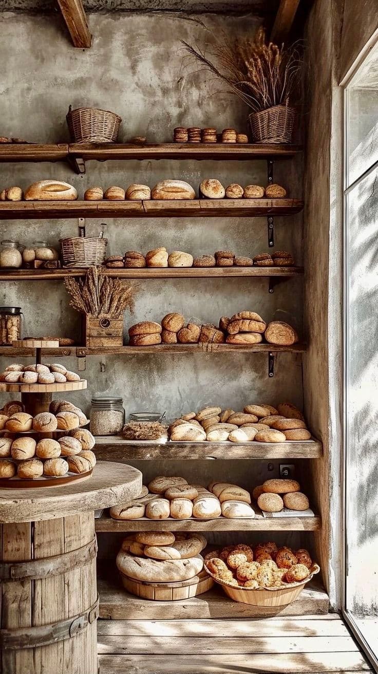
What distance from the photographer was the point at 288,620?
3209 mm

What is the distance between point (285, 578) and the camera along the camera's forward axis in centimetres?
323

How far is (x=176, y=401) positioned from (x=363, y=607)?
170 cm

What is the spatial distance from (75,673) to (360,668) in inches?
54.3

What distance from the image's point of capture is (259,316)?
3.67 meters

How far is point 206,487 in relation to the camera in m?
3.97

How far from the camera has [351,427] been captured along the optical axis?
3203mm

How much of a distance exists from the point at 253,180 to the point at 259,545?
8.00ft

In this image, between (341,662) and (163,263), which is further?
(163,263)

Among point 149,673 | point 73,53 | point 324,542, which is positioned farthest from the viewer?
point 73,53

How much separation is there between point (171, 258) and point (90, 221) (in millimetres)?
712

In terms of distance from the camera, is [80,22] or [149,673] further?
[80,22]

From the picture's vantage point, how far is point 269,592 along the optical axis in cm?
308

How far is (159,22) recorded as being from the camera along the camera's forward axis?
401 cm

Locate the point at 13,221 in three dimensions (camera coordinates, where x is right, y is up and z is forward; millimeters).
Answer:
(-1221, 804, 3998)

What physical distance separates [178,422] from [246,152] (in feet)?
5.85

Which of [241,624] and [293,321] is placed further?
[293,321]

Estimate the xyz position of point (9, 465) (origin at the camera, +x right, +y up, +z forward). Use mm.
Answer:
(-693, -497, 2223)

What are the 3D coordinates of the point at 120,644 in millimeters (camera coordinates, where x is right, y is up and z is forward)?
(-355, -1592, 2979)

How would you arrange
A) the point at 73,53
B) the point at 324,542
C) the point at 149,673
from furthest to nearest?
the point at 73,53
the point at 324,542
the point at 149,673

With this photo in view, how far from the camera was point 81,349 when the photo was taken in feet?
11.8

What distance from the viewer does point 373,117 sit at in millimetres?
2865

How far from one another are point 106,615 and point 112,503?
1406 millimetres
